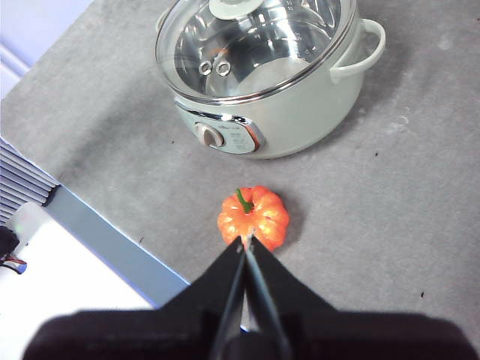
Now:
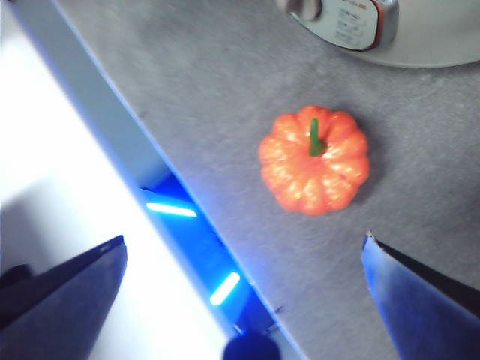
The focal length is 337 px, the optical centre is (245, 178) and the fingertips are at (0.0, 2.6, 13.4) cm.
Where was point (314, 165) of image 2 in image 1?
[249, 218]
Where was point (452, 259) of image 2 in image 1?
[367, 253]
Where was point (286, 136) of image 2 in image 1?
[228, 207]
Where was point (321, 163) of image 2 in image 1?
[253, 215]
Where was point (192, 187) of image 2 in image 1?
[184, 274]
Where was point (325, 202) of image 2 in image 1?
[263, 237]
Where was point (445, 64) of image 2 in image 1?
[304, 144]
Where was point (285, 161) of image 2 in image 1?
[232, 221]
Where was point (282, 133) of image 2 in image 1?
[225, 207]
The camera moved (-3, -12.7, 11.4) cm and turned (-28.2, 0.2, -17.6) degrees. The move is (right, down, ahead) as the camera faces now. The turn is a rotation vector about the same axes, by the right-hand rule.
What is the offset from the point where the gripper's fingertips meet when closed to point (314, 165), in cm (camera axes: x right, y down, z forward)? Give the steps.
Same point in image 1: (249, 218)
Lens distortion: small
Corrected for the turn = (249, 218) rotated by (28.2, -0.2, 17.6) degrees = (262, 48)
Parallax in y = 48 − 165 = -117 px
Pixels from centre = 48 − 178 = -130 px
Depth = (focal length × move down − pixels from centre × move ahead) / parallax = (337 × (-12.7) − (-130) × 11.4) / (-117) = (-4279.9 − (-1482)) / (-117) = -2797.9 / (-117) = 23.9 cm
Right of the camera = (x − centre x) × depth / focal length = (314 − 245) × 23.9 / 337 = 4.9 cm
Down from the camera = (y − centre y) × depth / focal length = (165 − 178) × 23.9 / 337 = -0.9 cm
Offset = (right, down, depth) − fingertips = (4.9, -0.9, 23.9) − (0.0, 2.6, 13.4) = (4.9, -3.5, 10.5) cm
Between the fingers? no
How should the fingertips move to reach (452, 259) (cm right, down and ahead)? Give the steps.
Same point in image 1: (367, 253)
Lens distortion: small
Corrected for the turn = (367, 253) rotated by (28.2, -0.2, 17.6) degrees = (362, 120)
Parallax in y = 120 − 259 = -139 px
Pixels from centre = 120 − 178 = -58 px
Depth = (focal length × move down − pixels from centre × move ahead) / parallax = (337 × (-12.7) − (-58) × 11.4) / (-139) = (-4279.9 − (-661.2)) / (-139) = -3618.7 / (-139) = 26.0 cm
Right of the camera ≈ 15.8 cm
Down from the camera ≈ 6.1 cm
Offset = (right, down, depth) − fingertips = (15.8, 6.1, 26.0) − (0.0, 2.6, 13.4) = (15.8, 3.5, 12.6) cm
Between the fingers? no
